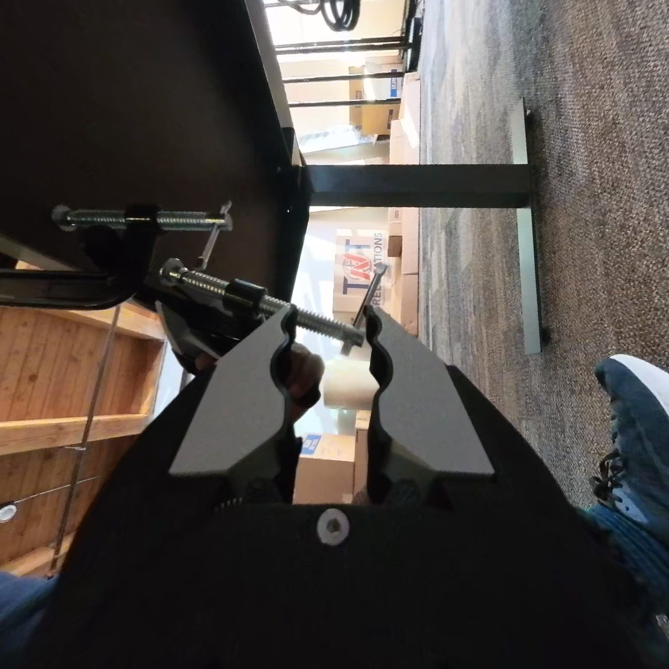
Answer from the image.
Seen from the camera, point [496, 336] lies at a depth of 93.1cm.
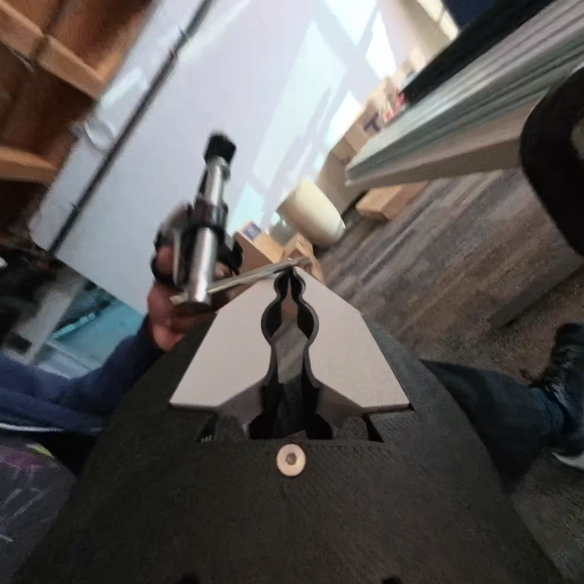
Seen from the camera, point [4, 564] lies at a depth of 18.3cm.
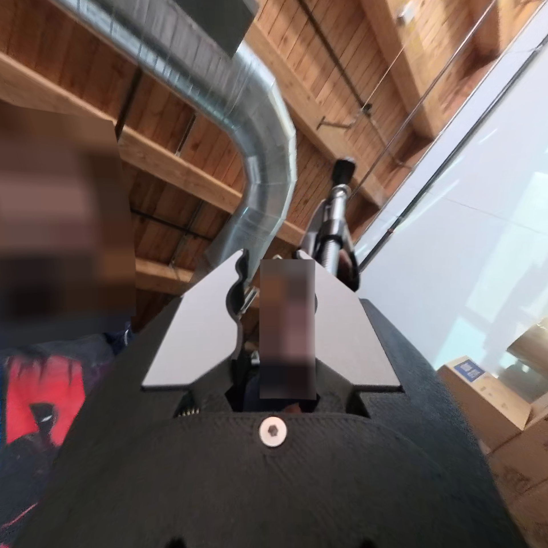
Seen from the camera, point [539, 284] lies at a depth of 247.2cm.
